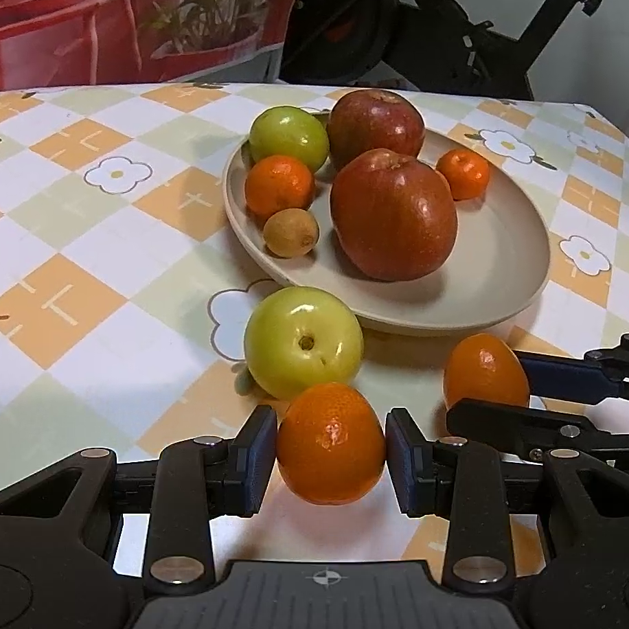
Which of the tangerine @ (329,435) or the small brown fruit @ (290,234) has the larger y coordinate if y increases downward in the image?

the tangerine

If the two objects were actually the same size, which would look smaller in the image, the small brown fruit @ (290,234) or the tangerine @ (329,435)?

the small brown fruit

